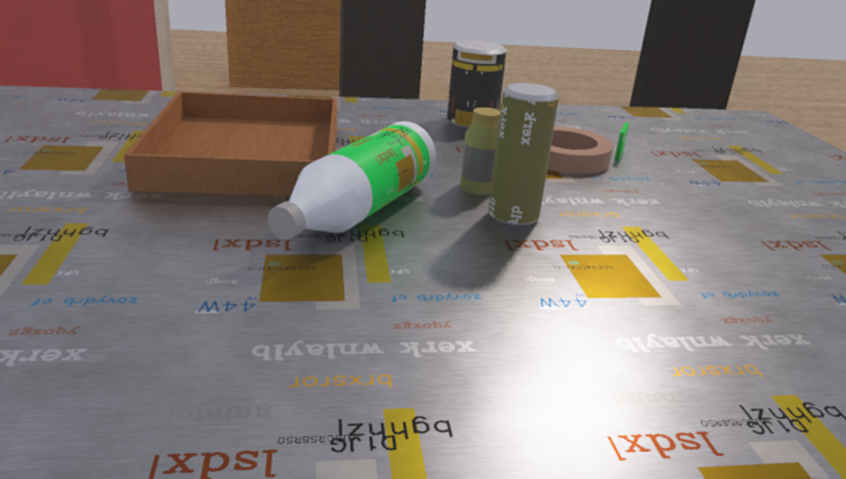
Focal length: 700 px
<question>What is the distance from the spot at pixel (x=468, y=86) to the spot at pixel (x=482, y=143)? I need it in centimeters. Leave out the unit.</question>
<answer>23.3</answer>
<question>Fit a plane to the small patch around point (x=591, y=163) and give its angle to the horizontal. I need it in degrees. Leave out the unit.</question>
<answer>90</answer>
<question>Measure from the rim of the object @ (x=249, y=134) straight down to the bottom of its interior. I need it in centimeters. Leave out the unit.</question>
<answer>3.3</answer>
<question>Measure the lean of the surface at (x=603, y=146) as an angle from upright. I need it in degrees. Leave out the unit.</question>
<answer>89</answer>
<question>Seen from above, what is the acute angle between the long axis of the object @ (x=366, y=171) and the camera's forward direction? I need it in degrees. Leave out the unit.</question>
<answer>25</answer>
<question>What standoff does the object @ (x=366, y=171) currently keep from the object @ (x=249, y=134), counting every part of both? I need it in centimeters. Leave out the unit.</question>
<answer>0.7</answer>
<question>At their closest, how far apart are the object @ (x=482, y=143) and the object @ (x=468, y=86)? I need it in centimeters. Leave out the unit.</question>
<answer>18.8</answer>
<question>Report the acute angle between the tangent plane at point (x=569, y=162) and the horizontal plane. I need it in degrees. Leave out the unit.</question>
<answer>90</answer>
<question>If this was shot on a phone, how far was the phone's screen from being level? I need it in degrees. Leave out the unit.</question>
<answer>63</answer>
